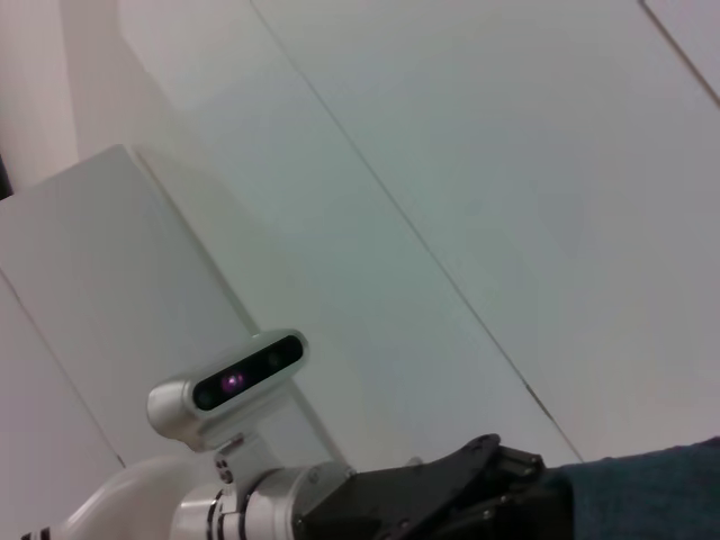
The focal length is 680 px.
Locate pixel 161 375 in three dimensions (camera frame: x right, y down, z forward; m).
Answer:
(-0.424, 0.211, 1.409)

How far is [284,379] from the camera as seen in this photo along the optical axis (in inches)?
14.86

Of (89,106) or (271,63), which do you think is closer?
(271,63)

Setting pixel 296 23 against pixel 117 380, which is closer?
pixel 296 23

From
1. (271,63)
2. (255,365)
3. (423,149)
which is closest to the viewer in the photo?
(255,365)

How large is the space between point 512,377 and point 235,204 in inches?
23.55

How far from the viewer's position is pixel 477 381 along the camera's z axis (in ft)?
2.660

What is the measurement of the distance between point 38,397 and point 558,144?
119.2 cm

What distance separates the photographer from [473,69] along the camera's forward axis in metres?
0.580

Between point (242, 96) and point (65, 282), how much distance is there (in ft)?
2.381

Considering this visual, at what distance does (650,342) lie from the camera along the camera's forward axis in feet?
1.879

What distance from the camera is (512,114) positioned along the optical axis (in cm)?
57.0

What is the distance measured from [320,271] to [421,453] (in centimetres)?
31.7

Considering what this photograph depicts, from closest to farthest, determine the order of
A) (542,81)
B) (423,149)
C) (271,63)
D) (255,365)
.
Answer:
(255,365), (542,81), (423,149), (271,63)

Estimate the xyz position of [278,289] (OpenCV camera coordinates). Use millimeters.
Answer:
(-155, 30, 1187)

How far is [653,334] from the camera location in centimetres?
56.7

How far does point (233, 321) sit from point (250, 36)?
748 millimetres

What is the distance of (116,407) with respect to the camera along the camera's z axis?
4.522ft

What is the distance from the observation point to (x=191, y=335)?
56.68 inches

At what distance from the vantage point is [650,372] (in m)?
0.589

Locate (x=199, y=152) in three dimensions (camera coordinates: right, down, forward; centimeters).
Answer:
(-28.4, -20.4, 115.9)

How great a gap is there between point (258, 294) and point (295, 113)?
0.517 m

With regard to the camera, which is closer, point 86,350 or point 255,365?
point 255,365
